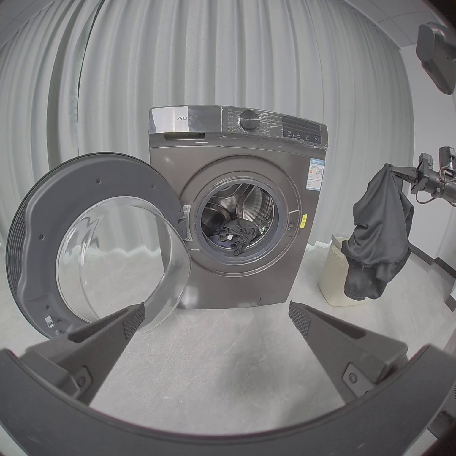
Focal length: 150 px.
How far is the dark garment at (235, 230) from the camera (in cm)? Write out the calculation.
True size ≈ 13.7 cm
Endpoints: (227, 222), (248, 243)
Apparent size = √((248 - 227)² + (243 - 222)²) = 30 px
Distance from the camera = focal length × true size / apparent size = 150 × 13.7 / 30 = 68.5 cm
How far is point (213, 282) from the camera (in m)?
0.64
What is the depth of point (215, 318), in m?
0.68
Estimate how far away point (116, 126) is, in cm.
78.9
